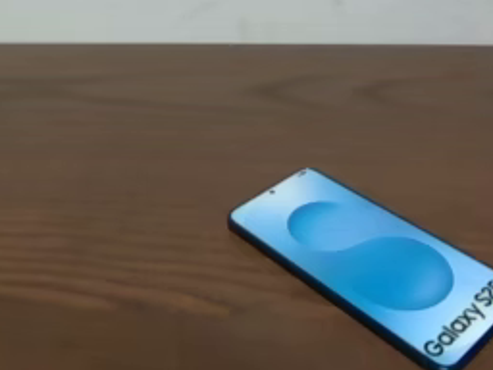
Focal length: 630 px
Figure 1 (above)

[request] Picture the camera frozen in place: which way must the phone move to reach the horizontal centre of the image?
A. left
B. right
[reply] A.
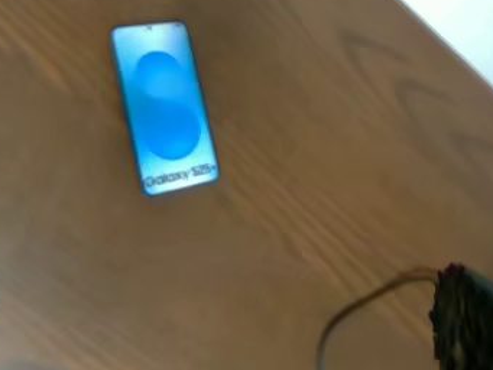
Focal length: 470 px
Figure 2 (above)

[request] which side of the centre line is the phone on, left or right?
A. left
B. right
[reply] A.
